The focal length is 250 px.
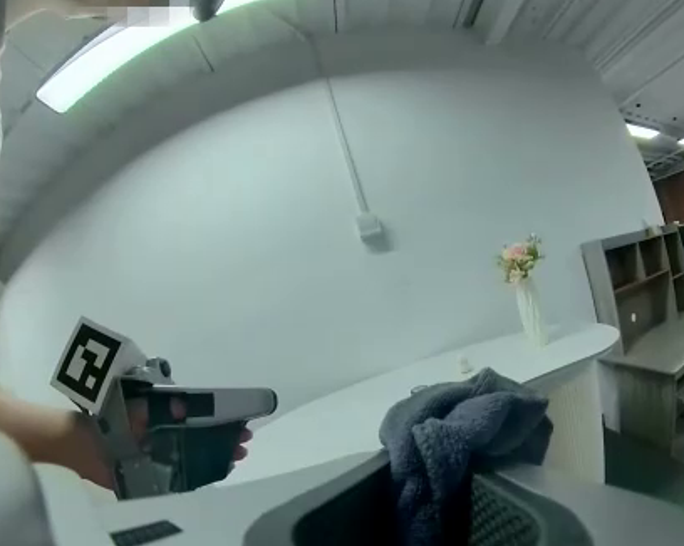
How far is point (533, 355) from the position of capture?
0.51 metres

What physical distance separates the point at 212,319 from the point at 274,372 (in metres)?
0.35

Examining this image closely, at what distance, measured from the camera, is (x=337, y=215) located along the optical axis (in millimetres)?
1078

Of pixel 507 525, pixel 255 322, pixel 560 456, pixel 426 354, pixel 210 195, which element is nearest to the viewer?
pixel 507 525

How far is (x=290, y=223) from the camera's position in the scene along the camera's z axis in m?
1.09

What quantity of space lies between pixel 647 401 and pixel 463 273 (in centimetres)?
114.8

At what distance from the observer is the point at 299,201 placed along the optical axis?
1.11 meters

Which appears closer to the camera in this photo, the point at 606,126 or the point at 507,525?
the point at 507,525

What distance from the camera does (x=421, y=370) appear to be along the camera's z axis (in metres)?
0.80

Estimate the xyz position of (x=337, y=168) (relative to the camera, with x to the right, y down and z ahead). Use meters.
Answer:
(-0.030, -0.451, 1.119)

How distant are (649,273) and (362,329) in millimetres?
1610

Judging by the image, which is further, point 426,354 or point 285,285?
point 285,285

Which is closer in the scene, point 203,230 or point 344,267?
point 344,267

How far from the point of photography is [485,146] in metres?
1.07

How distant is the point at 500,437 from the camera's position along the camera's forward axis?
0.07 meters

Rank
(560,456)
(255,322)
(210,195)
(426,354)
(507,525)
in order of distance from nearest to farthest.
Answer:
(507,525) → (560,456) → (426,354) → (255,322) → (210,195)

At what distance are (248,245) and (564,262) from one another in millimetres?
1440

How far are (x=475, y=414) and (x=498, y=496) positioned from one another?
36mm

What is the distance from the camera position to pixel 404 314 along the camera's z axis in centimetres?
97.4

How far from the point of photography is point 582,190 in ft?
3.23

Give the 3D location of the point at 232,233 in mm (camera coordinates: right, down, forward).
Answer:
(-467, -173, 1120)

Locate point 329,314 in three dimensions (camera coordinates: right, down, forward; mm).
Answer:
(-52, 159, 1009)

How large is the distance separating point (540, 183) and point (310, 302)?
1232 millimetres
